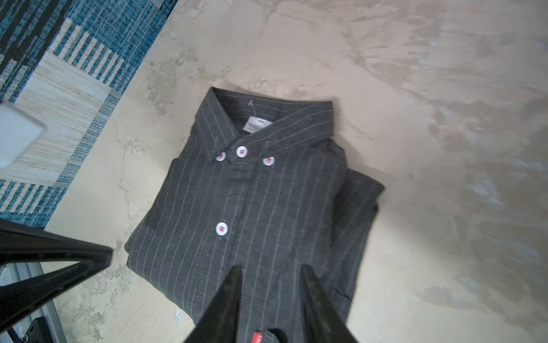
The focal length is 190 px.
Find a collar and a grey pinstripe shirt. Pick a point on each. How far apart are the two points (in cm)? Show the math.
Collar: pixel (301, 125), depth ~ 19.7 cm
Grey pinstripe shirt: pixel (286, 211), depth ~ 17.5 cm
Gap in the image plane ~ 7.9 cm
Depth gap = 19.7 - 17.5 = 2.2 cm
Total distance = sqrt(gap in the image plane**2 + depth gap**2) = sqrt(7.9**2 + 2.2**2) = 8.2 cm
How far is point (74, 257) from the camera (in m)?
0.146
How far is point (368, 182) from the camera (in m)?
0.174
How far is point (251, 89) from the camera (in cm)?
27.8
